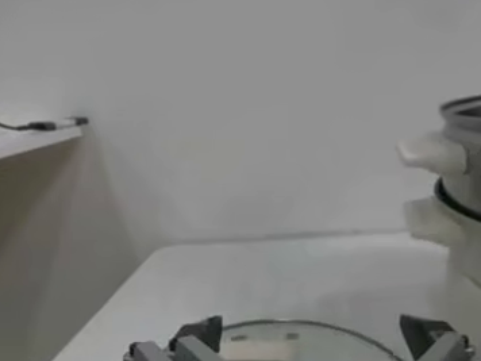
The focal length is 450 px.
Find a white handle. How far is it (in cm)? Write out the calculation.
Location: (430, 152)
Endpoints: (399, 154), (465, 154)
Size in the image = 465 - 399 = 66 px
Real size ~ 4.9 cm
Depth = focal length * real size / size in the image = 450 * 4.9 / 66 = 33.4 cm
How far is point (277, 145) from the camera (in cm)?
68.6
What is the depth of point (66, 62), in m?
0.677
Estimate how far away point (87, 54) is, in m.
0.671
